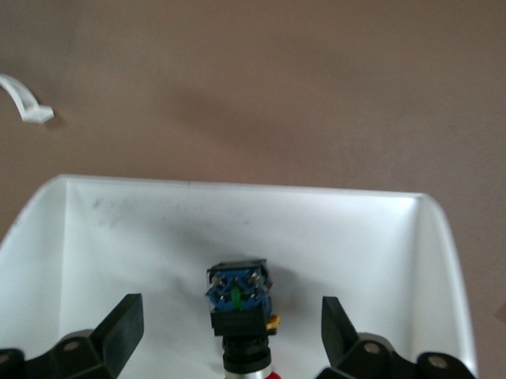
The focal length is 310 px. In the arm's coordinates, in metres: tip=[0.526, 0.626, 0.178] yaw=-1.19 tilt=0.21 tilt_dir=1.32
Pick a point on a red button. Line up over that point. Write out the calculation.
Red button: pixel (236, 299)
Where the gripper would land: (250, 278)
Gap right in the picture: about -0.009 m
Gap up in the picture: about -0.014 m
Picture right, in the arm's axes = (cos(yaw), sin(yaw)) = (cos(-1.19), sin(-1.19)) = (0.372, -0.928)
Picture up, in the arm's axes = (-sin(yaw), cos(yaw)) = (0.928, 0.372)
Move = gap right * picture right + gap up * picture up = -0.009 * (0.372, -0.928) + (-0.014) * (0.928, 0.372) = (-0.016, 0.003) m
Target = tip + move = (0.526, 0.626) + (-0.016, 0.003) = (0.510, 0.629) m
Length of the move = sqrt((-0.016)^2 + 0.003^2) = 0.016 m
Lined up already (within 0.02 m)? 0.016 < 0.02, so yes
